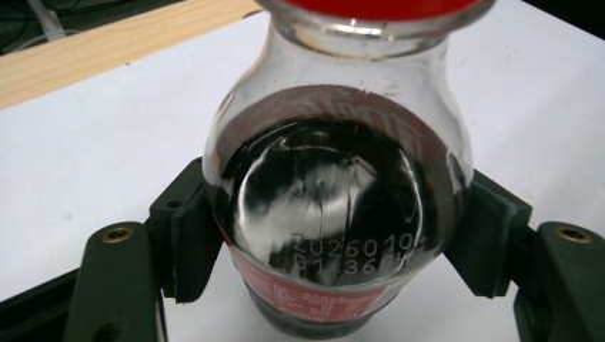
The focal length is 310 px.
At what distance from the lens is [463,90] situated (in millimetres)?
258

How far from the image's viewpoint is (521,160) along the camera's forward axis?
0.22m

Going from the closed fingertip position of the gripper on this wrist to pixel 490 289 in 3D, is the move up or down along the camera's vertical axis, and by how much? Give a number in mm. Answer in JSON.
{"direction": "down", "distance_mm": 28}

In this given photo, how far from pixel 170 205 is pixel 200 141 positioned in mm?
143

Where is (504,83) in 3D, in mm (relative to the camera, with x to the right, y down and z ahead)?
(175, -77, 267)

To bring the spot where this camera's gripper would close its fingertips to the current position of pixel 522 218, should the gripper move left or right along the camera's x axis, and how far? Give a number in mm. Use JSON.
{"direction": "right", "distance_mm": 43}

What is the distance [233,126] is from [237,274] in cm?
11.6

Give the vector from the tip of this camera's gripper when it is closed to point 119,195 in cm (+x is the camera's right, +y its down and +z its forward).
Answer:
(-12.0, 1.3, 7.3)

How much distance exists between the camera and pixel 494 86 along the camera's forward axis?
26.5 centimetres

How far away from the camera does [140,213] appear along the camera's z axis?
0.18 meters

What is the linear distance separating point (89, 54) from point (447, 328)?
0.35m

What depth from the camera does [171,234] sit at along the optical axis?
7.3 centimetres

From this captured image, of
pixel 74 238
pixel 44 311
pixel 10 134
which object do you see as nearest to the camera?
pixel 44 311

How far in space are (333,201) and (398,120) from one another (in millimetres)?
21

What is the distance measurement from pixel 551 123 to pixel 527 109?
0.80 inches

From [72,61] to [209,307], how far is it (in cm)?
25.9

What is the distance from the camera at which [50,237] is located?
0.17m

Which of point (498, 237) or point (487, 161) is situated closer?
point (498, 237)

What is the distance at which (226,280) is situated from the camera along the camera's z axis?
0.16 metres

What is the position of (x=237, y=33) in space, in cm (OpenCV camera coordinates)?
(-5.9, -12.6, 28.1)

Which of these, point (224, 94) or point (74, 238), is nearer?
point (74, 238)

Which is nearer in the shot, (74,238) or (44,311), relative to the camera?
(44,311)

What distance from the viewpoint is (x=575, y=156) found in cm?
22.7

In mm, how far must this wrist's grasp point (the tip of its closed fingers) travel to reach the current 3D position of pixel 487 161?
161

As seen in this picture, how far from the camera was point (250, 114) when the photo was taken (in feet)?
0.23

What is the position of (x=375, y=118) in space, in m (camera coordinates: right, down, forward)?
(0.015, -0.011, 0.063)

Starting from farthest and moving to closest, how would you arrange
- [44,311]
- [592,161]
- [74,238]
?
[592,161]
[74,238]
[44,311]
